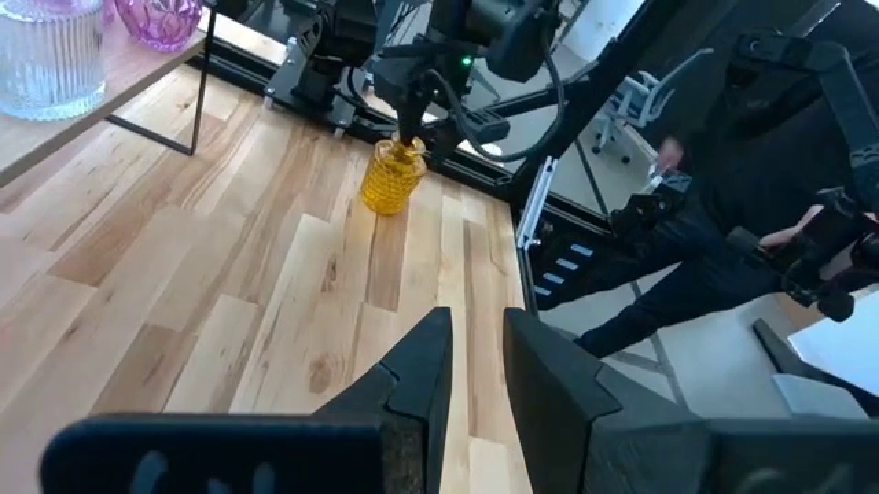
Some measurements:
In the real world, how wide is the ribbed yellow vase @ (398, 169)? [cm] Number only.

6.9

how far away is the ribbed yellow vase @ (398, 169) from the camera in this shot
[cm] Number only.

56.0

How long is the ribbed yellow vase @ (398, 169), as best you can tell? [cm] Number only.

9.6

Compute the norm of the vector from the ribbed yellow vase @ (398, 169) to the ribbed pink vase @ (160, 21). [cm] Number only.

28.1

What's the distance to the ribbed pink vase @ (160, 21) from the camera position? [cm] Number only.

35.3

